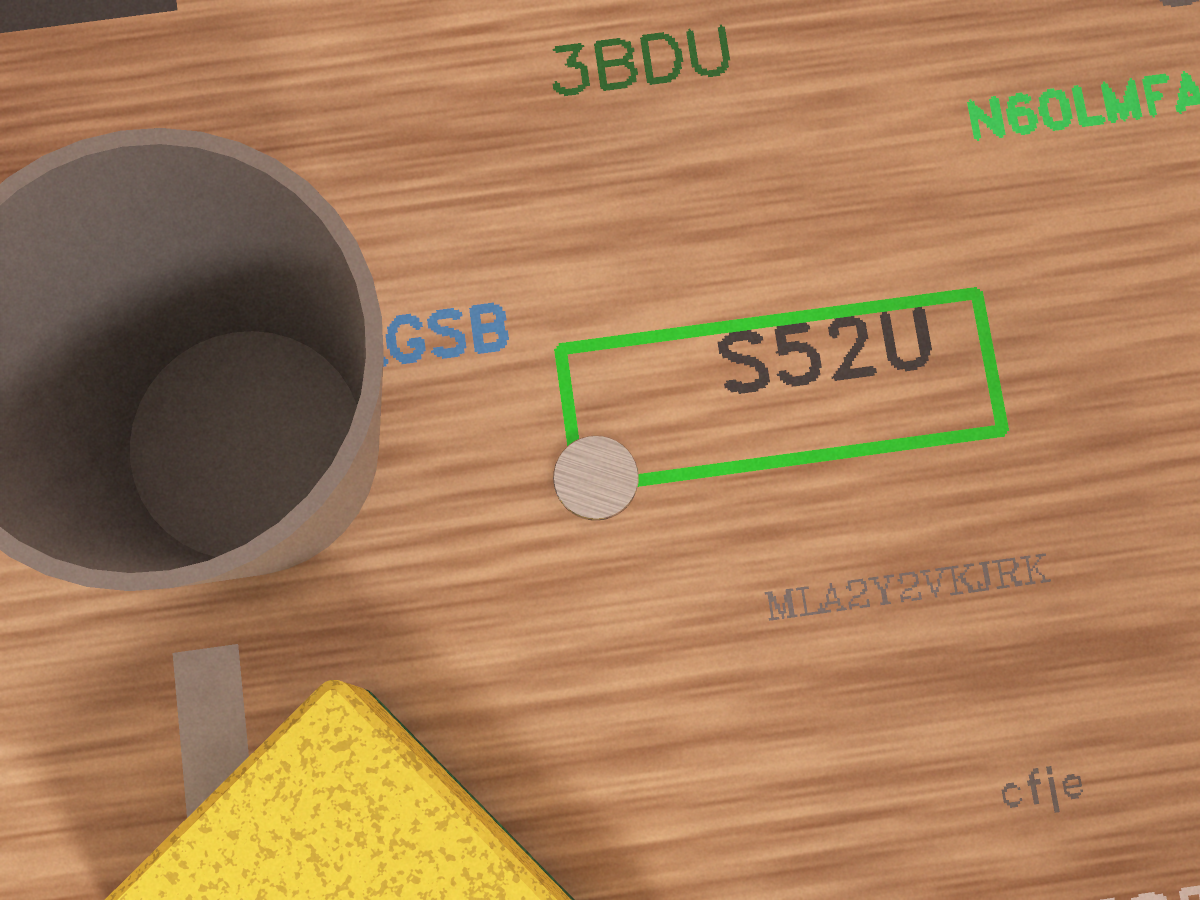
(1) Camera distance of the coin seen at <595, 477>, in cm?
Solution: 35.7 cm.
(2) Can you measure the coin seen at <595, 477> to the cup seen at <180, 364>, in cm?
Solution: 9.4 cm.
(3) Say whether the cup seen at <180, 364> is located less than 15 cm from the camera that shot this.
Solution: No.
(4) What's the depth to the spot at <1043, 335>, in cm?
Solution: 36.5 cm.
(5) Work out how far the spot at <349, 707> is from the spot at <152, 255>. Give it in cm.
Solution: 9.7 cm.
(6) Taking depth into account, what's the distance between the spot at <157, 167> and the spot at <527, 845>, in cm?
Solution: 15.7 cm.
